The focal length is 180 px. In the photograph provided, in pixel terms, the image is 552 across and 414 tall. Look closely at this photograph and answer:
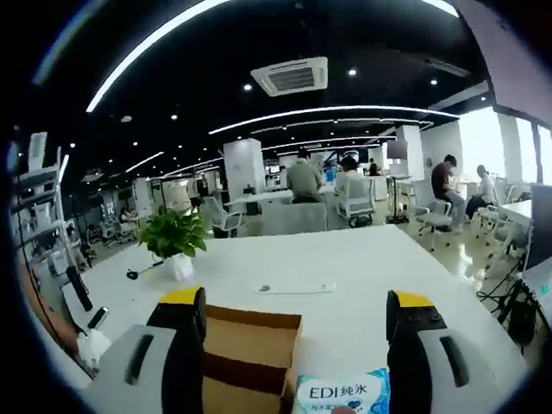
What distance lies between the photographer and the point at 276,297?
57.0cm

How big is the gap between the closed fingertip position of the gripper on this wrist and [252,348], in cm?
31.2

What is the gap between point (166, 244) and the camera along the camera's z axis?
0.636m

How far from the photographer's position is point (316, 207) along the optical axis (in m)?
1.341

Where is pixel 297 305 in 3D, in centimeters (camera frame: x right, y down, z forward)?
(2.4, 29.2, 51.1)

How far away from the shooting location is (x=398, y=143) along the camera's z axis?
2.950 metres

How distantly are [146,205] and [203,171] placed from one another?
2.438 m

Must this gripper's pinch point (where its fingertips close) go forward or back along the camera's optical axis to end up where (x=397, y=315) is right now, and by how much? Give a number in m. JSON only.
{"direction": "back", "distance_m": 0.055}

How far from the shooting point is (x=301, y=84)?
2.191 meters

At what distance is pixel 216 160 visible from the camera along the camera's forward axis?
5482 mm

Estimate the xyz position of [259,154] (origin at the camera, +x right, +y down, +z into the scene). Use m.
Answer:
(-0.928, -1.741, 5.346)

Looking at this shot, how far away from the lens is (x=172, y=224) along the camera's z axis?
69.1cm

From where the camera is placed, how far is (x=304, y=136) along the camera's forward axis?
211.46 inches

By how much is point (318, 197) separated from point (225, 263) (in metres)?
2.186

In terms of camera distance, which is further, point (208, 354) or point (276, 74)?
point (276, 74)

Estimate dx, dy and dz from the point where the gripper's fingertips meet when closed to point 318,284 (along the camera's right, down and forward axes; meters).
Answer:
(0.093, 0.204, 0.481)

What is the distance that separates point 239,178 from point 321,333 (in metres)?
5.304

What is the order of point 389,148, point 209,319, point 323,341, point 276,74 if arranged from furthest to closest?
point 389,148, point 276,74, point 209,319, point 323,341

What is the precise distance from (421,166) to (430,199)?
10.307 ft

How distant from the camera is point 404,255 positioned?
0.661 meters

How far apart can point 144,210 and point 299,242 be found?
6.085 metres

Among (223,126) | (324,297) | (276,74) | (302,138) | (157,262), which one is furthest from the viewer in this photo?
(302,138)

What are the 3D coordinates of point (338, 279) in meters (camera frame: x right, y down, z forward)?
(0.178, 0.248, 0.612)

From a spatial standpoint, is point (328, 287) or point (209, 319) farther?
point (328, 287)

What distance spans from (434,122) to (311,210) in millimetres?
5491

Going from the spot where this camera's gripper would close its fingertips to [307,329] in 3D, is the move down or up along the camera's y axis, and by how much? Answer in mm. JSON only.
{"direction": "down", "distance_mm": 257}

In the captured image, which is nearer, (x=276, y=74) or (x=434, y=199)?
(x=276, y=74)
